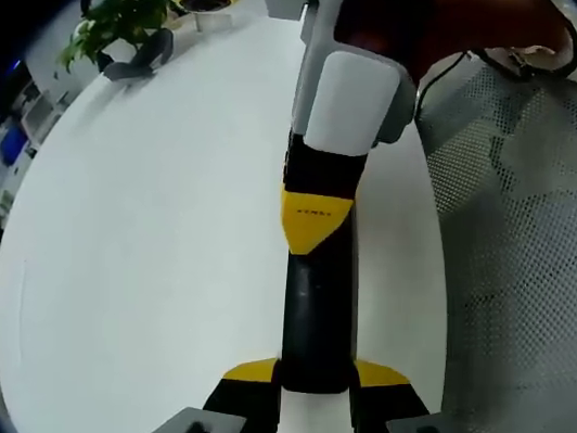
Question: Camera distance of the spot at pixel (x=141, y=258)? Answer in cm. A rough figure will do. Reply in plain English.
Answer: Depth: 16cm.

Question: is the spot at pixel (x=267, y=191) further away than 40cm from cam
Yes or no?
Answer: no

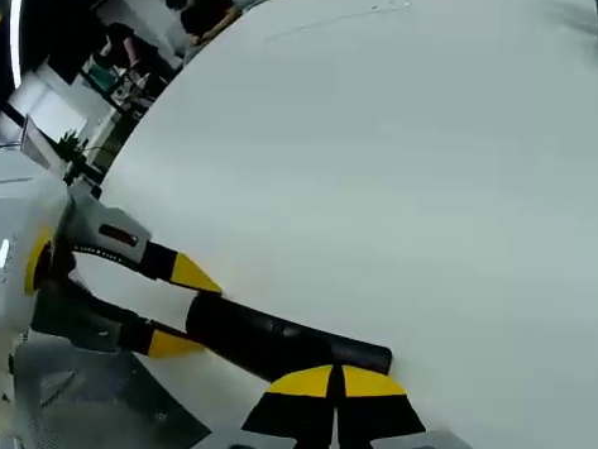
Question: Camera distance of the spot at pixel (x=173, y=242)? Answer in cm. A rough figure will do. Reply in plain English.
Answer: Depth: 27cm.

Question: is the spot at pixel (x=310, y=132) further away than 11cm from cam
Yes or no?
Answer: yes

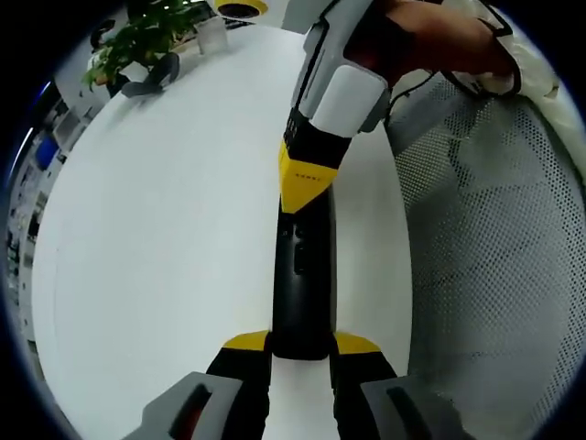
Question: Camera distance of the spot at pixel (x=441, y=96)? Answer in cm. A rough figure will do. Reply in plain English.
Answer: Depth: 12cm.

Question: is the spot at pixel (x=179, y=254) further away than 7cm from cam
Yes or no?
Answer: yes

